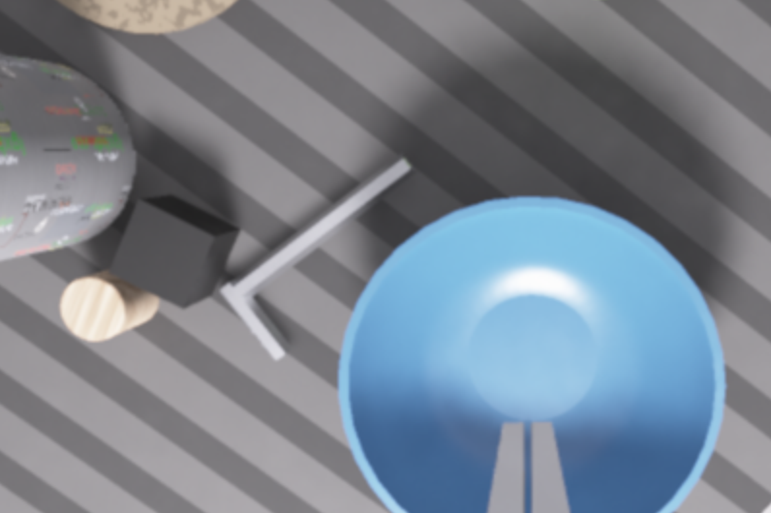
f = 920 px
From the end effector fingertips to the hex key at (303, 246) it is 0.233 m.
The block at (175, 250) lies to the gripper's left.
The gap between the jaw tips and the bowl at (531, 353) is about 0.223 m.
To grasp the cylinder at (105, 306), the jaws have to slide left.
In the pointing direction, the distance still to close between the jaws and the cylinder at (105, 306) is 0.171 m.
